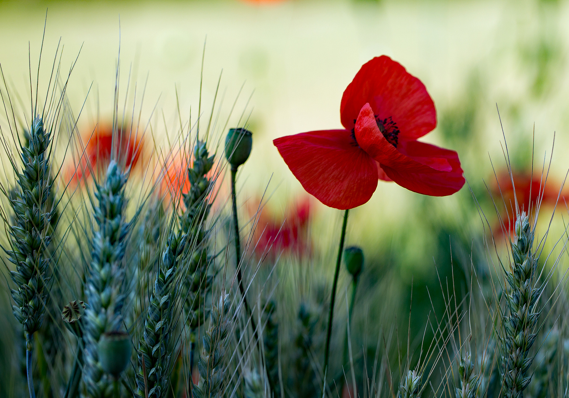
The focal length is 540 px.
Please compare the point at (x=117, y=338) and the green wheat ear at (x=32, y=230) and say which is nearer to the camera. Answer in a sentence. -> Comparing the point at (x=117, y=338) and the green wheat ear at (x=32, y=230), the smaller distance from the camera belongs to the point at (x=117, y=338).
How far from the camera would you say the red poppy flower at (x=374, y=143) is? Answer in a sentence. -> The distance between the lens and the red poppy flower at (x=374, y=143) is 220 millimeters.
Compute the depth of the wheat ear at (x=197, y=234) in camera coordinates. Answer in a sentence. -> The distance from the camera to the wheat ear at (x=197, y=234) comes out to 211 millimeters.
